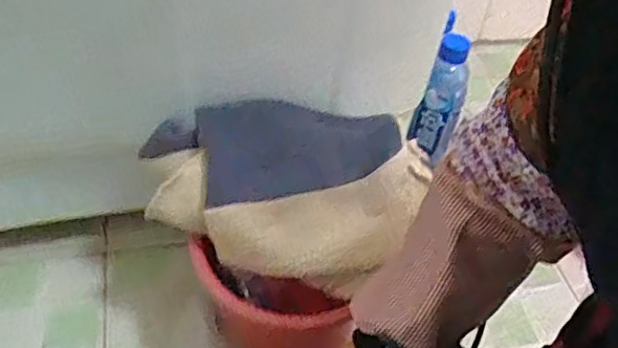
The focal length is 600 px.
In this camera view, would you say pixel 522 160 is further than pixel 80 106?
No

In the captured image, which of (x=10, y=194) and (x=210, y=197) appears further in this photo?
(x=10, y=194)

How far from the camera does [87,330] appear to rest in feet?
2.27

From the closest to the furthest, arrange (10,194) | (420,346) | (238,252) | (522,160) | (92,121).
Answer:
1. (522,160)
2. (420,346)
3. (238,252)
4. (92,121)
5. (10,194)

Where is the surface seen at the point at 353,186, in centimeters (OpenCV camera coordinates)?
(4.2, 1.1, 55.8)

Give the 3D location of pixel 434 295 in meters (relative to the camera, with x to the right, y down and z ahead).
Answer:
(0.087, 0.084, 0.416)

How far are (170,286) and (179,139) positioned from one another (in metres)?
0.23

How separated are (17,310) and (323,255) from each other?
1.287 ft

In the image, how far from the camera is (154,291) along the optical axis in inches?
28.66

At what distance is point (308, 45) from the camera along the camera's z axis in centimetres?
62.0

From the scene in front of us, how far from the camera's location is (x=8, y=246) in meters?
0.75

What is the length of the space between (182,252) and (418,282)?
0.40m

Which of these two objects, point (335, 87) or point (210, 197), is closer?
point (210, 197)

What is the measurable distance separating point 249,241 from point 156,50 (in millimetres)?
195

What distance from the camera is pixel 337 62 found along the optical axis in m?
0.65

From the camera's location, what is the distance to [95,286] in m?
0.73

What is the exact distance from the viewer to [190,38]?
55.3cm

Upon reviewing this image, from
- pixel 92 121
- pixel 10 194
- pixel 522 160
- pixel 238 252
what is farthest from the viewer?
pixel 10 194

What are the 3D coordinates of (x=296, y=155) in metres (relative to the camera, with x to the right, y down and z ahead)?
(-0.012, -0.018, 0.598)

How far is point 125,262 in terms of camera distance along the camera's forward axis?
752 mm

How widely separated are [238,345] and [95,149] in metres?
0.28

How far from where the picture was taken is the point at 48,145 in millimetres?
618

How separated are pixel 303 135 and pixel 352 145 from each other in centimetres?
5.2
